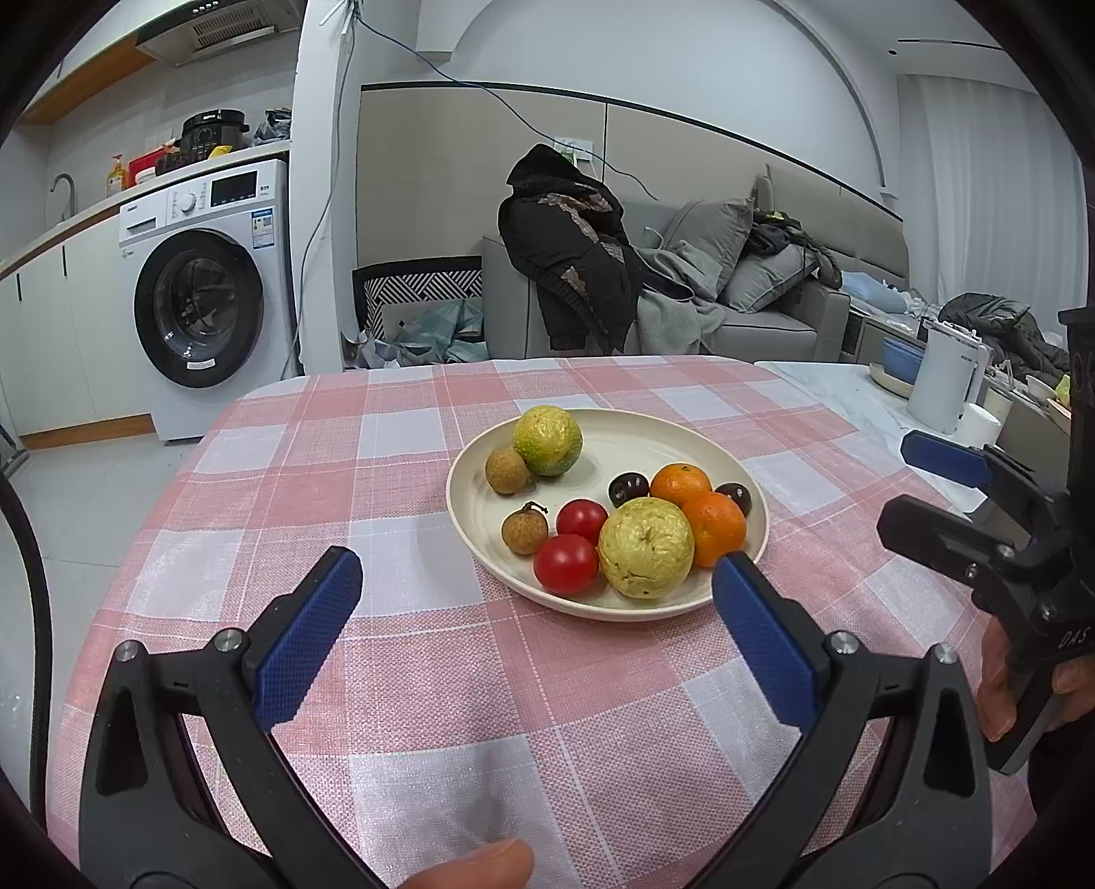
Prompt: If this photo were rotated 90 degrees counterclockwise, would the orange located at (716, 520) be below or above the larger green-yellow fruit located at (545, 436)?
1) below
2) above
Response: 2

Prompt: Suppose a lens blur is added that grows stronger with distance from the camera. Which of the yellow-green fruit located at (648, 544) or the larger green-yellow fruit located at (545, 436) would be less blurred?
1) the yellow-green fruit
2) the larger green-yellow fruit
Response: 1

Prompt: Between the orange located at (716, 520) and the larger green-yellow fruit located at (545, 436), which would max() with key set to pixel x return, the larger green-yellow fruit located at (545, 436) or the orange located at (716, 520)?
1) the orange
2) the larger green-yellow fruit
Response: 1

